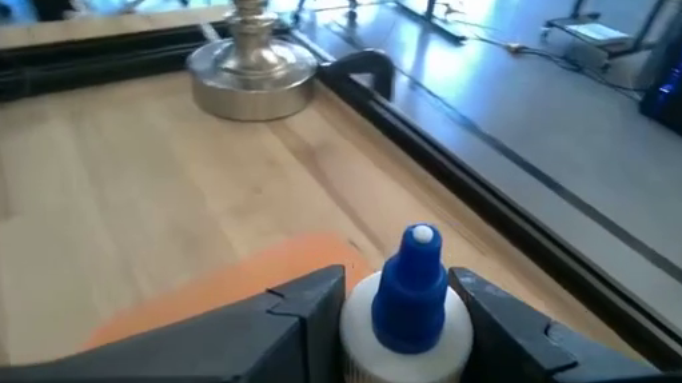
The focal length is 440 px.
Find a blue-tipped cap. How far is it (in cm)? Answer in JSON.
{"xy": [407, 310], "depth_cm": 7.6}
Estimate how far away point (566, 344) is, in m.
0.066
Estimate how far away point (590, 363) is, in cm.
6.0
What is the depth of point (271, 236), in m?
0.318
